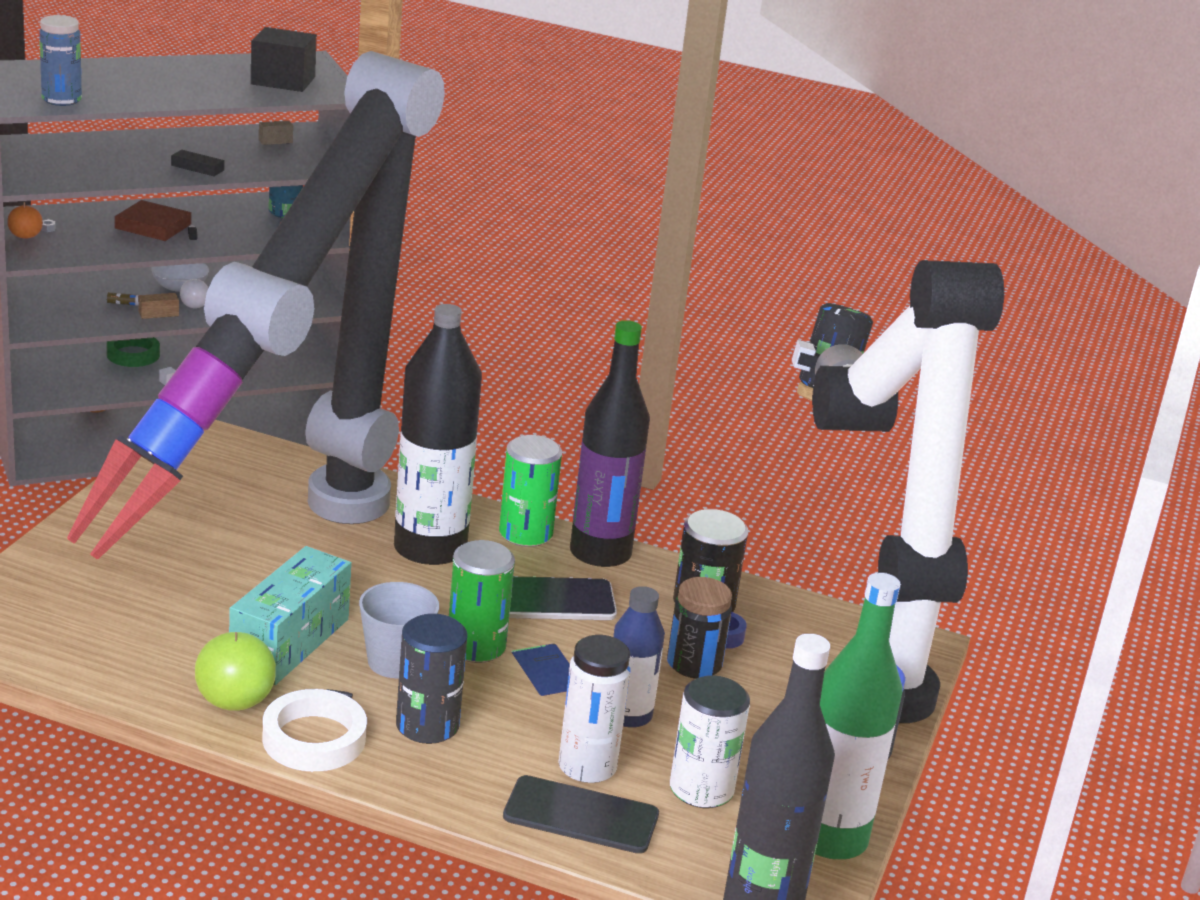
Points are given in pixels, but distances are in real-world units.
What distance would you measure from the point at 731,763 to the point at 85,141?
229.5cm

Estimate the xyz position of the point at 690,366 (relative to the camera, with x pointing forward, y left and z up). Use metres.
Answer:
(4.530, -0.208, 0.192)

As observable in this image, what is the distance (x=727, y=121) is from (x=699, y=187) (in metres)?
2.358

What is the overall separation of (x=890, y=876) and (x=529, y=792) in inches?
49.55

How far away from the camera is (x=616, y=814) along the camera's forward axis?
1.943m

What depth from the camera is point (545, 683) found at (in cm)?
213.3

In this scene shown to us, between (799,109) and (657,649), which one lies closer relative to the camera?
(657,649)

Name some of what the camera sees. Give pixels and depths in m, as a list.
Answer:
- can (712, 549): 2.223 m
- card (544, 668): 2.157 m

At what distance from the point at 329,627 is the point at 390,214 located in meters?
0.470

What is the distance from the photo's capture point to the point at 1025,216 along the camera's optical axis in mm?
5584

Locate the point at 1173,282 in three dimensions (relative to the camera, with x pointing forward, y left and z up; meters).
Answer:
(5.170, -1.504, 0.439)

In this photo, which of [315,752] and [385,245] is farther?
[385,245]

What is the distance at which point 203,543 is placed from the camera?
230.3 cm

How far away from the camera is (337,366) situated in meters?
2.317

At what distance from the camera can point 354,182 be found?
210.7 centimetres

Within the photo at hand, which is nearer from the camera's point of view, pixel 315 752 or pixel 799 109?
pixel 315 752

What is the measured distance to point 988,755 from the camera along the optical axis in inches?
132.16

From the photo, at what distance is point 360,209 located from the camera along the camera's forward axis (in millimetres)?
2234
